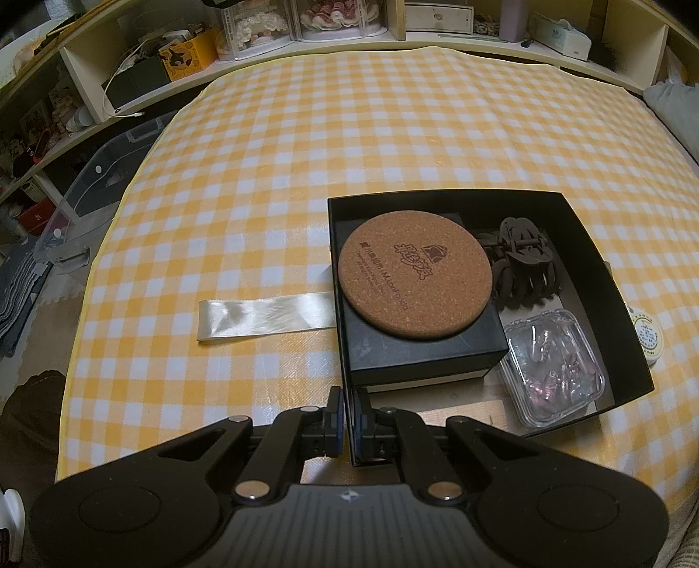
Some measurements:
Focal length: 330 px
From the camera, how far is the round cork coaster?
19.2 centimetres
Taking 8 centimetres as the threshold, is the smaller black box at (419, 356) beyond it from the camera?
Yes
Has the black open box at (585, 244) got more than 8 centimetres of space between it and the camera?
Yes
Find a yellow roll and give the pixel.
Not found
